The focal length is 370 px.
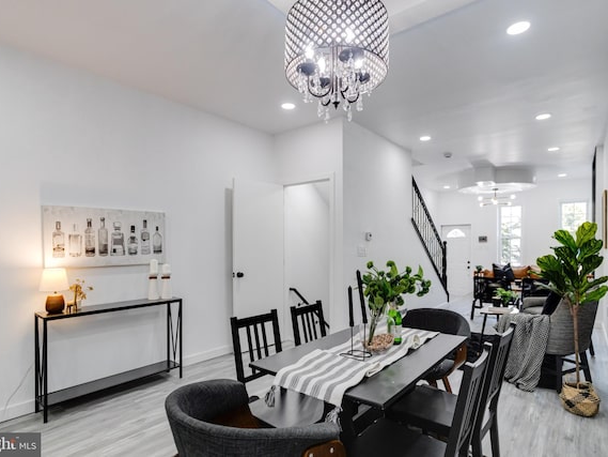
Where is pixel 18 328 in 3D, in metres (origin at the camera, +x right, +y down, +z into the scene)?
(-2.27, 0.79, 2.98)

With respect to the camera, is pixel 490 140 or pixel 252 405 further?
pixel 490 140

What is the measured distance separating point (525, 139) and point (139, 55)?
5188mm

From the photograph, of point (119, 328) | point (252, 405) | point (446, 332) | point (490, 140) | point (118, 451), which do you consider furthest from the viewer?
point (490, 140)

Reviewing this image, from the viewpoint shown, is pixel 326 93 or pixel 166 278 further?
pixel 166 278

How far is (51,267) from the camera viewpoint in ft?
10.3

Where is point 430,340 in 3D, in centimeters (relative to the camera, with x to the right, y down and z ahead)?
(83, 74, 242)

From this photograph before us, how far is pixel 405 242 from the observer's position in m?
6.05

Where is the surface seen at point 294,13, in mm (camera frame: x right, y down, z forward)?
(-53, -1191, 2062)

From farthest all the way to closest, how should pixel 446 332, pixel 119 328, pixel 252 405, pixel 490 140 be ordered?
pixel 490 140 → pixel 119 328 → pixel 446 332 → pixel 252 405

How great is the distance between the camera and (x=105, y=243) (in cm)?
349

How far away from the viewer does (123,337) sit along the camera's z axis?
3.62 meters

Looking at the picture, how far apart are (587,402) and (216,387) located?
3.04m

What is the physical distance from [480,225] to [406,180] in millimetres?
5220

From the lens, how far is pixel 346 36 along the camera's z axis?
193 centimetres

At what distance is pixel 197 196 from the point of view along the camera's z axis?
4274 millimetres

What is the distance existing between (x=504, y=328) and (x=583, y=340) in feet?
2.16

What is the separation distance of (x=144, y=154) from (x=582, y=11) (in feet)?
12.5

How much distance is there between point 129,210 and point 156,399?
5.83 feet

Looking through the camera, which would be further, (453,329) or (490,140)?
(490,140)

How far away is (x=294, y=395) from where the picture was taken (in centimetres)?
219

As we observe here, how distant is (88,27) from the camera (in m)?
2.71

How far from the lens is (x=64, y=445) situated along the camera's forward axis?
2520 mm
